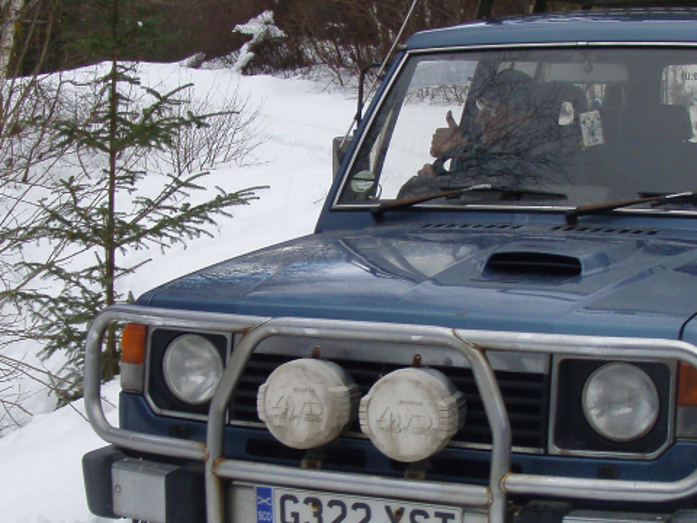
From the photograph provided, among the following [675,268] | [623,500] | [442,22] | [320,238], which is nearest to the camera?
[623,500]

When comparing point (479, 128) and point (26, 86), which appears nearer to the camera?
point (479, 128)

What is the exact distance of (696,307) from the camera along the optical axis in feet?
9.06

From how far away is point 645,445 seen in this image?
270 cm

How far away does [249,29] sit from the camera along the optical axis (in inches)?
1516

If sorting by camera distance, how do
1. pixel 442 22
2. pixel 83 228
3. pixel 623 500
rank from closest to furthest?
1. pixel 623 500
2. pixel 83 228
3. pixel 442 22

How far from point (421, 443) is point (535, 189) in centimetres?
137

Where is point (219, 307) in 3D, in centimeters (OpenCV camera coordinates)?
(-33, 12, 305)

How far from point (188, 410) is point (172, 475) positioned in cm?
20

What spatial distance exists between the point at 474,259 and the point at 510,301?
17.4 inches

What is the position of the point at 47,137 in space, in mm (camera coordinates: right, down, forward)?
(-2057, -846, 8033)

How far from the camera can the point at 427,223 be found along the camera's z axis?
12.6 feet

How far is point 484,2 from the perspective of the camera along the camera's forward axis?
16.6 ft

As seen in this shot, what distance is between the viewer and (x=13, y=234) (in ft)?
23.7

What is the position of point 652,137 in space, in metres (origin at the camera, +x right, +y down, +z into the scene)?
(0.98, -0.40, 3.81)

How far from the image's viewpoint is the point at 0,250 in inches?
288

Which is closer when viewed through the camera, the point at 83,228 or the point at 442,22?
the point at 83,228

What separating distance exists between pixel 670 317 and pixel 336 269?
3.16 ft

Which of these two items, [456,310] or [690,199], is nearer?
[456,310]

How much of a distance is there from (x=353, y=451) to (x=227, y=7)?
130 ft

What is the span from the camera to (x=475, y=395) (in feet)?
9.23

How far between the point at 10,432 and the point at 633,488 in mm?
5929

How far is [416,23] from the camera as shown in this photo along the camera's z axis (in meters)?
24.1
